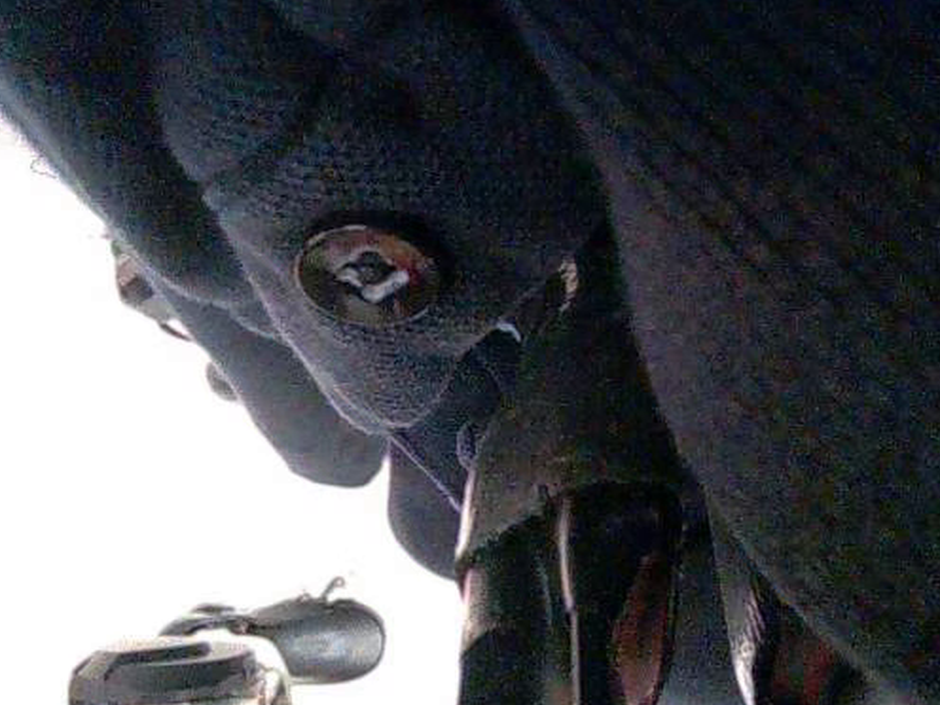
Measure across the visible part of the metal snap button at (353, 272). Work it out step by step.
Actual span: about 1.2 cm
Edge pixels: (297, 256), (435, 297)
Span in pixels = sqrt((435 - 297)^2 + (297 - 256)^2) = 144 px
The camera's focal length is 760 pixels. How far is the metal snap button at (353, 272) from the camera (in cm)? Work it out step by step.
Depth = focal length * actual span / span in pixels = 760 * 1.2 / 144 = 6.3 cm
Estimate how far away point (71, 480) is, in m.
0.612
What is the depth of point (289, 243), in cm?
6.3
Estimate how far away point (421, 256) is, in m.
0.066
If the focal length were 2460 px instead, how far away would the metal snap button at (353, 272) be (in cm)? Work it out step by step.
Depth = focal length * actual span / span in pixels = 2460 * 1.2 / 144 = 20.5 cm
